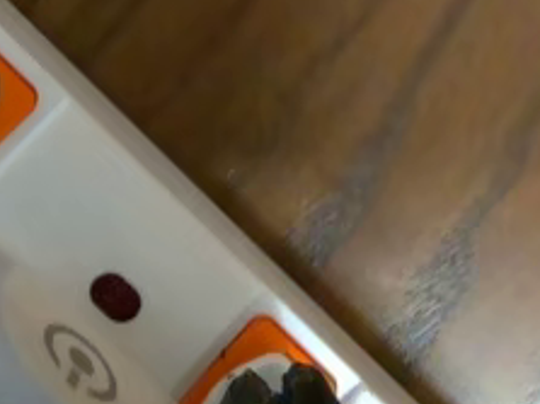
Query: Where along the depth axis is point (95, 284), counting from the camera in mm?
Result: About 95 millimetres from the camera.
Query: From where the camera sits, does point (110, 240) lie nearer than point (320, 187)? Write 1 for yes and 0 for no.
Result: 1
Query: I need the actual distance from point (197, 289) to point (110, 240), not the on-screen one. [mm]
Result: It comes to 13 millimetres.
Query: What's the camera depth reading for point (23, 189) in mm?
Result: Looks like 94 millimetres.
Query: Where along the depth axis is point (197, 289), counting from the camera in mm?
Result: About 100 millimetres from the camera.
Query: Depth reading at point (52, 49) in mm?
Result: 107 millimetres.
